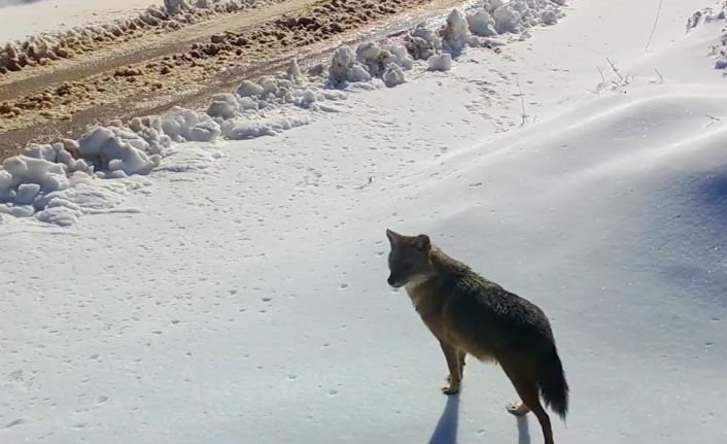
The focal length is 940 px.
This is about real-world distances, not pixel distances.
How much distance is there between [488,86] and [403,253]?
21.5ft

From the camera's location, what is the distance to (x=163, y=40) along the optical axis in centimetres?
1357

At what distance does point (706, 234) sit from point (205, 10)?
10.5m

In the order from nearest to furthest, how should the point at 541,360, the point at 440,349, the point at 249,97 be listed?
the point at 541,360 < the point at 440,349 < the point at 249,97

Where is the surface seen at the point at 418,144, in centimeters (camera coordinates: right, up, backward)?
(58, 81, -981)

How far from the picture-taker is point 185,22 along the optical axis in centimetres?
1433

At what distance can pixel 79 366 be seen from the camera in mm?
6172

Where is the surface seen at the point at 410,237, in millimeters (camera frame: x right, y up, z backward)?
(265, -87, -5289)

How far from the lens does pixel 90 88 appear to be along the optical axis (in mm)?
11750

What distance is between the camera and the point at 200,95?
1163cm

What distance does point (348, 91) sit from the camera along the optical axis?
37.2 ft

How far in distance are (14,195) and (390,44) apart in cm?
559

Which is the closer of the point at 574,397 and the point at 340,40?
the point at 574,397

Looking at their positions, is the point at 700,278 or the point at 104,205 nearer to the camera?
the point at 700,278

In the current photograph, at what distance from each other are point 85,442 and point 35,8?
11338mm

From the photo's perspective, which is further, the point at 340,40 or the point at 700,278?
the point at 340,40

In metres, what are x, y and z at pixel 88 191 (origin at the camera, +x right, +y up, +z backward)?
(-2.62, 0.29, -8.89)

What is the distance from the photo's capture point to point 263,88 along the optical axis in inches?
436

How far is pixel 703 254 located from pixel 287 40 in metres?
8.98

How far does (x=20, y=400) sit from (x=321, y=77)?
268 inches

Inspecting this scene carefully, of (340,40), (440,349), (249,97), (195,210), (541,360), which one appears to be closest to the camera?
(541,360)

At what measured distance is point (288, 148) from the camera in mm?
9852

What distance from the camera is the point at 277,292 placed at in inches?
267
